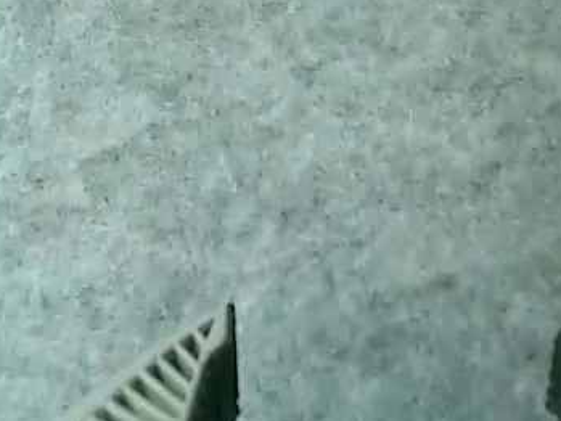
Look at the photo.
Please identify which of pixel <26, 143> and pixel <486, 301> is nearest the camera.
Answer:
Pixel <486, 301>
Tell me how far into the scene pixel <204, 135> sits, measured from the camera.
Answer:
~0.180 m
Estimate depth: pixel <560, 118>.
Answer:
~0.167 m
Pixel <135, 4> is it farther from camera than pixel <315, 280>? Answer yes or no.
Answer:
Yes
